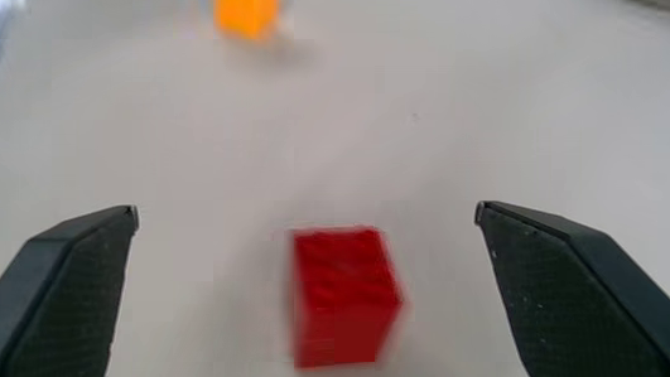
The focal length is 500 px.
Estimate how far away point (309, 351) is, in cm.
16.3
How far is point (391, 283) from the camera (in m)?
0.155
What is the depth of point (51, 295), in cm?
6.5
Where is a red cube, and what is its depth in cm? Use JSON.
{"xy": [348, 300], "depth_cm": 15.0}
